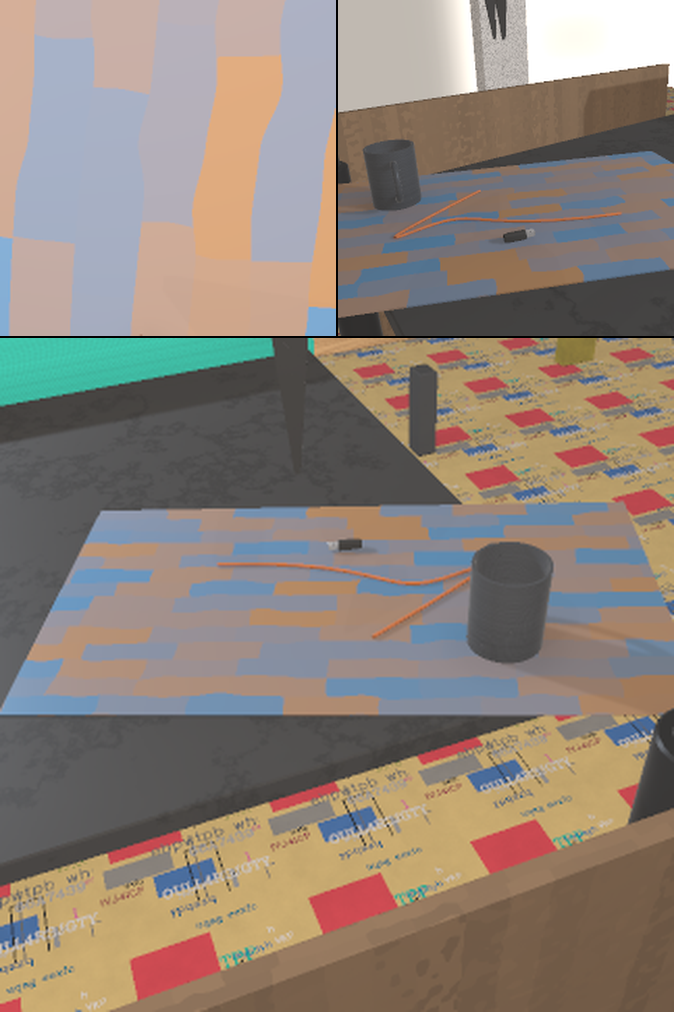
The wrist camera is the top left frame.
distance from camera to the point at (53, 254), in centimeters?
Along the camera's viewing axis, the point at (53, 254) is 35.9cm out.
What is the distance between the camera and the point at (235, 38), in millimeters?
The estimated depth of the point at (235, 38) from the camera is 359mm.
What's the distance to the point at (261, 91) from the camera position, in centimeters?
The range from the camera to the point at (261, 91) is 36.4cm.
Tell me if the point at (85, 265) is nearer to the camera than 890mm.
Yes
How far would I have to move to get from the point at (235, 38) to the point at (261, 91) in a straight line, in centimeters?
The distance of the point at (235, 38) from the point at (261, 91) is about 2.7cm.
